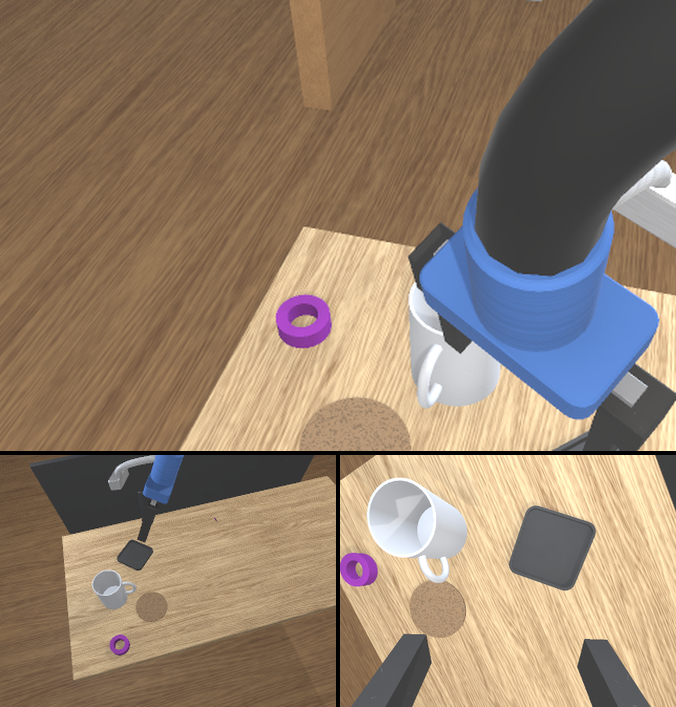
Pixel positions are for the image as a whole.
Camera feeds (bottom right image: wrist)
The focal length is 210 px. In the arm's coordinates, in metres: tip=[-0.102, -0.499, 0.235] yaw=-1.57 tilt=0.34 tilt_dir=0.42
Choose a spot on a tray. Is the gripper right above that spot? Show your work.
Tray: pixel (551, 547)
Spot straight below the gripper: (525, 597)
Offset right in the picture: about 0.036 m
Offset up in the picture: about 0.077 m
Picture right, in the arm's axes = (cos(yaw), sin(yaw)) = (cos(-1.57), sin(-1.57)) = (0.001, -1.000)
Picture up, in the arm's axes = (-sin(yaw), cos(yaw)) = (1.000, 0.001)
Move = offset right * picture right + offset up * picture up = 0.036 * (0.001, -1.000) + 0.077 * (1.000, 0.001) = (0.077, -0.036) m
New position = tip + move = (-0.102, -0.499) + (0.077, -0.036) = (-0.025, -0.535) m
Length of the move = sqrt(0.077^2 + (-0.036)^2) = 0.085 m
Lined up (within 0.02 m)? 0.085 >= 0.02, so no
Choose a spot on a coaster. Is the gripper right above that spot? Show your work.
Coaster: pixel (437, 609)
Spot straight below the gripper: (525, 597)
Offset right in the picture: about -0.148 m
Offset up in the picture: about -0.026 m
Picture right, in the arm's axes = (cos(yaw), sin(yaw)) = (cos(-1.57), sin(-1.57)) = (0.001, -1.000)
Picture up, in the arm's axes = (-sin(yaw), cos(yaw)) = (1.000, 0.001)
Move = offset right * picture right + offset up * picture up = -0.148 * (0.001, -1.000) + (-0.026) * (1.000, 0.001) = (-0.026, 0.148) m
New position = tip + move = (-0.102, -0.499) + (-0.026, 0.148) = (-0.128, -0.351) m
Length of the move = sqrt((-0.026)^2 + 0.148^2) = 0.150 m
Lined up (within 0.02 m)? 0.150 >= 0.02, so no
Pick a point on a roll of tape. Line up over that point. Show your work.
Roll of tape: pixel (351, 571)
Spot straight below the gripper: (525, 597)
Offset right in the picture: about -0.305 m
Offset up in the picture: about 0.033 m
Picture right, in the arm's axes = (cos(yaw), sin(yaw)) = (cos(-1.57), sin(-1.57)) = (0.001, -1.000)
Picture up, in the arm's axes = (-sin(yaw), cos(yaw)) = (1.000, 0.001)
Move = offset right * picture right + offset up * picture up = -0.305 * (0.001, -1.000) + 0.033 * (1.000, 0.001) = (0.033, 0.305) m
New position = tip + move = (-0.102, -0.499) + (0.033, 0.305) = (-0.069, -0.194) m
Length of the move = sqrt(0.033^2 + 0.305^2) = 0.307 m
Lined up to begin with (within 0.02 m)? 0.307 >= 0.02, so no
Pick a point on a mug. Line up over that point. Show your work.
Mug: pixel (413, 523)
Spot straight below the gripper: (525, 597)
Offset right in the picture: about -0.178 m
Offset up in the picture: about 0.111 m
Picture right, in the arm's axes = (cos(yaw), sin(yaw)) = (cos(-1.57), sin(-1.57)) = (0.001, -1.000)
Picture up, in the arm's axes = (-sin(yaw), cos(yaw)) = (1.000, 0.001)
Move = offset right * picture right + offset up * picture up = -0.178 * (0.001, -1.000) + 0.111 * (1.000, 0.001) = (0.111, 0.178) m
New position = tip + move = (-0.102, -0.499) + (0.111, 0.178) = (0.009, -0.321) m
Length of the move = sqrt(0.111^2 + 0.178^2) = 0.210 m
Lined up to begin with (within 0.02 m)? 0.210 >= 0.02, so no
